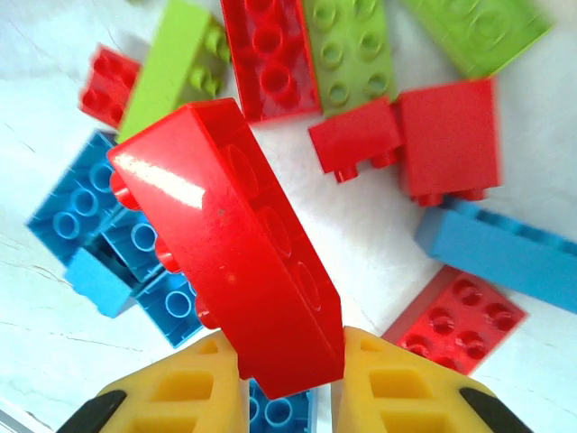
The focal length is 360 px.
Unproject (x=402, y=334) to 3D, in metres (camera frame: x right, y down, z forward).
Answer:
(0.051, 0.050, 0.153)

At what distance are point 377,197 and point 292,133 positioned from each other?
0.161 feet

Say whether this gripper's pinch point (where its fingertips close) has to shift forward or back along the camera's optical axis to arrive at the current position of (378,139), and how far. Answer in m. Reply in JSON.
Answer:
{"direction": "forward", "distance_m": 0.037}

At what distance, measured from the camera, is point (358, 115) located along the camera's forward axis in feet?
0.426

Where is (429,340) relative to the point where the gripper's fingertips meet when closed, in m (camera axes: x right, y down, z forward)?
(0.060, 0.017, 0.056)

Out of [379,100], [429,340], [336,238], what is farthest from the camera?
[336,238]

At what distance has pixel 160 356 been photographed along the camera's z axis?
0.197 meters

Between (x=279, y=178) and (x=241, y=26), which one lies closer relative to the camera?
(x=241, y=26)

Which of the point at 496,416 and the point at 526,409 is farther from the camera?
the point at 526,409

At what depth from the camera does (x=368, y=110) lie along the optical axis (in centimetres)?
12.9

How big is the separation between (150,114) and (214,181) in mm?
102

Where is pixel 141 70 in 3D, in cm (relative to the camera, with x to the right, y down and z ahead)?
(-6.4, -6.6, 15.7)

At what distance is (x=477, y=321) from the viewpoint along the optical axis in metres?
0.144

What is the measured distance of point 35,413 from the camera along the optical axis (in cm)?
21.9

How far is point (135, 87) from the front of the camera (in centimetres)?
14.5

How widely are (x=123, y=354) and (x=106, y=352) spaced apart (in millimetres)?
10

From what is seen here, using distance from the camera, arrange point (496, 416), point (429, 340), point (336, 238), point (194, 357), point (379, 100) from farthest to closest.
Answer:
1. point (336, 238)
2. point (429, 340)
3. point (379, 100)
4. point (194, 357)
5. point (496, 416)

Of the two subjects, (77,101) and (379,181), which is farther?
(77,101)

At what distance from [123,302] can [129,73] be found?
103 mm

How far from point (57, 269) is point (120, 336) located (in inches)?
2.10

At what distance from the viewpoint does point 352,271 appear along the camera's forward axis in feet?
0.558

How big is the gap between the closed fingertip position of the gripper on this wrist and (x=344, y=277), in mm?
83

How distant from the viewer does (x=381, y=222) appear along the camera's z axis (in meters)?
0.164

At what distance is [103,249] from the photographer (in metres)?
0.167

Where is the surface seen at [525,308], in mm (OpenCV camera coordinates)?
(108, 41, 158)

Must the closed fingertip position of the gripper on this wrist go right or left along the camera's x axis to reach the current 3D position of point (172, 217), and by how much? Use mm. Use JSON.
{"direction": "left", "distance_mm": 21}

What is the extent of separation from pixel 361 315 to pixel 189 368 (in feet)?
0.386
